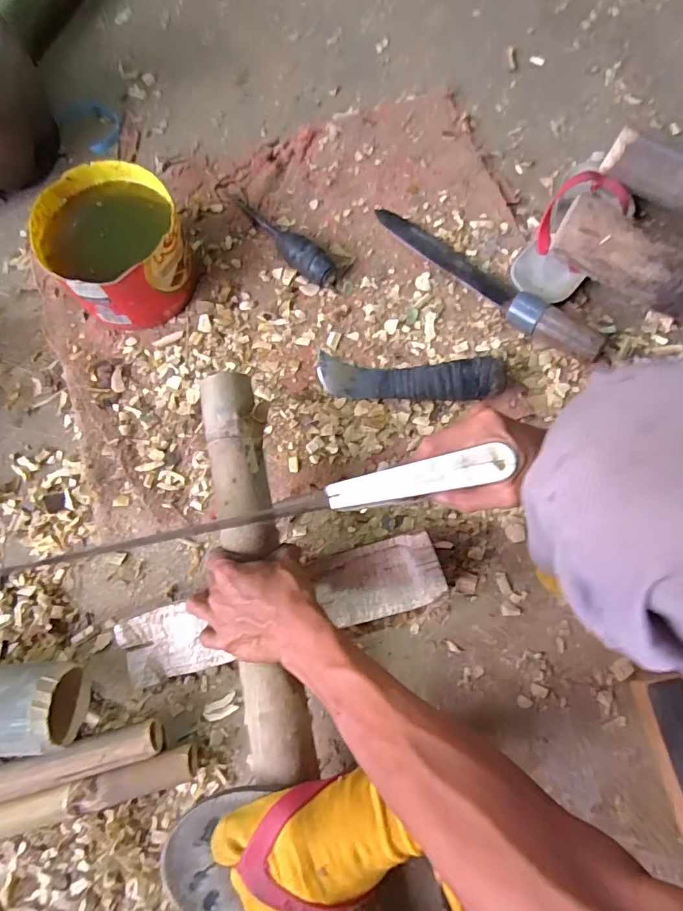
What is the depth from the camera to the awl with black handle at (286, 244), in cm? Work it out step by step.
Edges: (234, 200), (335, 282)
Actual span across the view ≈ 16.1 cm
Span in the image = √((335 − 234)² + (282 − 200)²) = 130 px
Focal length ≈ 490 px
Depth = focal length × actual span ÷ span in the image = 490 × 16.1 ÷ 130 = 60.7 cm
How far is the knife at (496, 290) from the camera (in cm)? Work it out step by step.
Edges: (376, 218), (603, 352)
Actual span across the view ≈ 31.0 cm
Span in the image = √((603 − 376)² + (352 − 218)²) = 264 px
Depth = focal length × actual span ÷ span in the image = 490 × 31.0 ÷ 264 = 57.5 cm
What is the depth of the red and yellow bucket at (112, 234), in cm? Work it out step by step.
Edges: (112, 159), (112, 327)
Actual span across the view ≈ 19.3 cm
Span in the image = 327 − 159 = 168 px
Depth = focal length × actual span ÷ span in the image = 490 × 19.3 ÷ 168 = 56.3 cm
